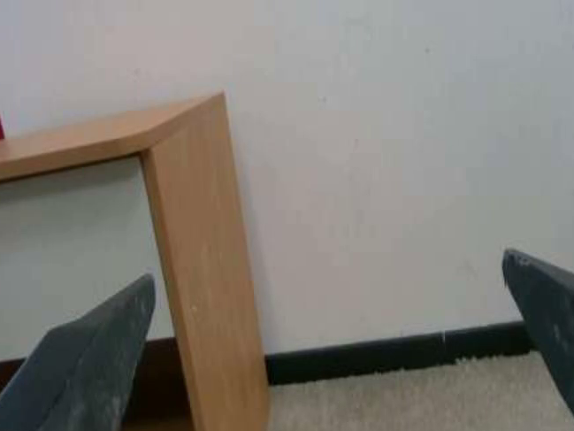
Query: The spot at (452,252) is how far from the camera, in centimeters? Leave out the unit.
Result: 80.5
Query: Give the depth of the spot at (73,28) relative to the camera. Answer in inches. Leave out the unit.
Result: 29.4
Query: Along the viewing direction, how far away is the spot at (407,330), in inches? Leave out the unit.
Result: 33.5
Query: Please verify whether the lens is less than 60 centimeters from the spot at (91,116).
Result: no
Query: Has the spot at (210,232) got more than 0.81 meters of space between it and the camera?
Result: no
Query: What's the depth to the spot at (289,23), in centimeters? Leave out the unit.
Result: 72.8
